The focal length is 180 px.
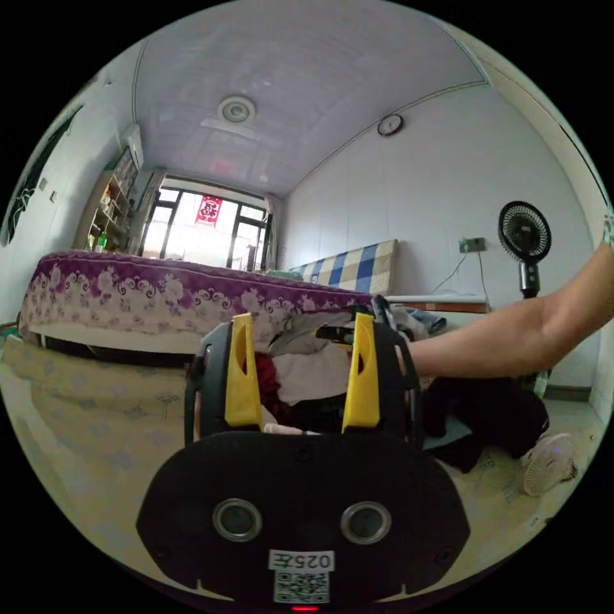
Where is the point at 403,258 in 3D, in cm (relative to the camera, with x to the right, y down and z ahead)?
(84.5, -50.3, 145.1)

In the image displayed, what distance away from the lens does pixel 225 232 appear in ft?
10.885

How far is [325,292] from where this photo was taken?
118.0cm

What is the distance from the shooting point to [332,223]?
7.471 ft

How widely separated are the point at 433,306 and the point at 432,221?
0.873 meters

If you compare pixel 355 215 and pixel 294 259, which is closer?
pixel 355 215

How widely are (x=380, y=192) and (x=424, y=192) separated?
0.537 meters

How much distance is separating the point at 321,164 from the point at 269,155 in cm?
94.6

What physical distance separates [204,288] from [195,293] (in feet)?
0.178

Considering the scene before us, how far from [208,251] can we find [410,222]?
3490 mm

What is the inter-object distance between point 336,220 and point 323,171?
1261 millimetres

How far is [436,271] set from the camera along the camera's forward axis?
1.203m

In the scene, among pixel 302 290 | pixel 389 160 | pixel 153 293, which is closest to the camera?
pixel 153 293

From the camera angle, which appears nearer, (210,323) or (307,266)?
(210,323)

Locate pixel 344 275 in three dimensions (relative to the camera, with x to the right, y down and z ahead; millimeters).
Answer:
(369, -411, 1906)

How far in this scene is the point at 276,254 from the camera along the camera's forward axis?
3.585 meters

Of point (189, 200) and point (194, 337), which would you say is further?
point (189, 200)

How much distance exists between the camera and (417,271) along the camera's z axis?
1.342 meters

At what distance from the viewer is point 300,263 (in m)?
2.814

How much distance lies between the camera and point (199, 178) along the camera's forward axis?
2628 mm

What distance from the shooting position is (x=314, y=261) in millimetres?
2477

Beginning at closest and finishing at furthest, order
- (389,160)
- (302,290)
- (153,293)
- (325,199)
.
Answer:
(153,293) < (302,290) < (389,160) < (325,199)

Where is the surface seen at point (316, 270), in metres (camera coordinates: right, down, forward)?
(0.078, -0.577, 2.370)
